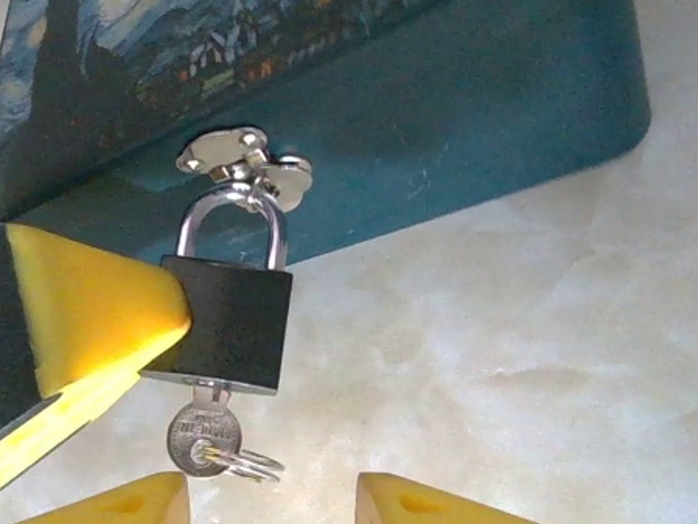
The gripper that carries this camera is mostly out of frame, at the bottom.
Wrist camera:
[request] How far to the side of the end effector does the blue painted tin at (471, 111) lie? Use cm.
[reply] Right 4.3 cm.
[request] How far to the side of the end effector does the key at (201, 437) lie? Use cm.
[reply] Left 1.5 cm.
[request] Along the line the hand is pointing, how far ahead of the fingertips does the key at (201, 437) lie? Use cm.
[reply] 3.5 cm.
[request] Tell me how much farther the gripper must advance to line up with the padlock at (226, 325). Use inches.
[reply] 1.9 in.
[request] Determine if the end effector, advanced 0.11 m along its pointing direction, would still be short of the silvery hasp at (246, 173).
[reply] No.
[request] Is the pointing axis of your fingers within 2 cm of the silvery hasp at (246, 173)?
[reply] No.
